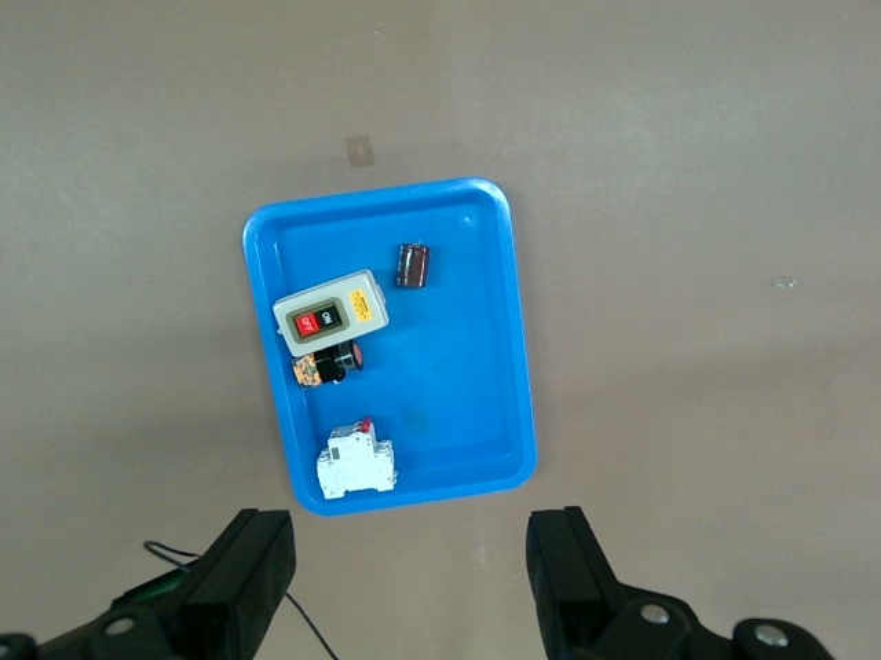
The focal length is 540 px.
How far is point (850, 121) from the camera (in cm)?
55.0
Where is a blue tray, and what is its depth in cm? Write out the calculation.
Pixel: (442, 385)
Endpoints: (371, 191), (414, 502)
Size in the image = √((414 - 371)² + (502 - 191)²) = 314 px
Actual size ≈ 32.7 cm
Depth = focal length · actual size / size in the image = 540 · 32.7 / 314 = 56.2 cm
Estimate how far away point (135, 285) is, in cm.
54.9
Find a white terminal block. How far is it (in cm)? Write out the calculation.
Pixel: (355, 461)
Endpoints: (317, 463), (393, 451)
Size in the image = √((393 - 317)² + (463 - 451)²) = 77 px
Actual size ≈ 8.1 cm
Depth = focal length · actual size / size in the image = 540 · 8.1 / 77 = 56.8 cm
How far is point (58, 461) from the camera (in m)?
0.580
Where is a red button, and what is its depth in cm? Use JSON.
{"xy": [307, 323], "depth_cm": 51.0}
